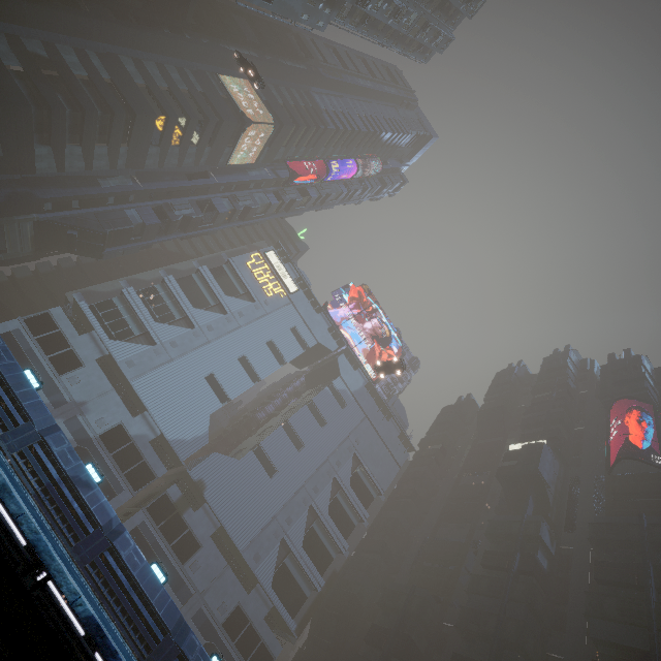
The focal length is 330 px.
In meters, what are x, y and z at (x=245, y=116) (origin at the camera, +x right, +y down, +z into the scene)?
(-12.59, -31.67, 48.84)

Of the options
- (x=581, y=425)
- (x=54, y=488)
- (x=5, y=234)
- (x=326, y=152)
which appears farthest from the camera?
(x=326, y=152)

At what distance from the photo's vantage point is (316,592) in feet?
157

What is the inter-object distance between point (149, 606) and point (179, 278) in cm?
4448

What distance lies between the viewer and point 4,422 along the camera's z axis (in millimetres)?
15109

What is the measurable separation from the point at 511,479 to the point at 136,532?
48.8 meters

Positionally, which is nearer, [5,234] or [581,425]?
[5,234]

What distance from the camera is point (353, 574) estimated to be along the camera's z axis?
51.4 meters

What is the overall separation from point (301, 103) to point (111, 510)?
67130 millimetres

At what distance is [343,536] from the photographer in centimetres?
5116

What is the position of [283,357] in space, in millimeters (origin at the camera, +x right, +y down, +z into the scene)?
(-8114, 4725, 57062)

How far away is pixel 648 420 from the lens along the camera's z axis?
48281mm

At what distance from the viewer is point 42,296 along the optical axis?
5175cm

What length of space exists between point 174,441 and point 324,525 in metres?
25.4

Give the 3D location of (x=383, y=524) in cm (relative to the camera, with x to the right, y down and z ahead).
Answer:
(931, 3389, 5784)

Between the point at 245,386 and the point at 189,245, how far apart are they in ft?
125

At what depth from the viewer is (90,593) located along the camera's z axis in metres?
6.92

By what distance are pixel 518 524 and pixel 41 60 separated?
74.2 metres

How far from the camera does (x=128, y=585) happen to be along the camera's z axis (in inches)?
610

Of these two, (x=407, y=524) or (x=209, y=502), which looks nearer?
(x=209, y=502)

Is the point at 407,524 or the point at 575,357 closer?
the point at 407,524

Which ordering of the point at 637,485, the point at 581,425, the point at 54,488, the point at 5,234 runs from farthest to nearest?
the point at 581,425 > the point at 637,485 > the point at 5,234 > the point at 54,488

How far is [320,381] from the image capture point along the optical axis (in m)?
67.8
